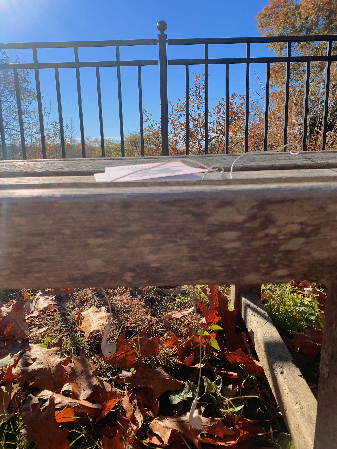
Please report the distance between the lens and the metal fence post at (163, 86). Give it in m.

Close to 2.358 m.

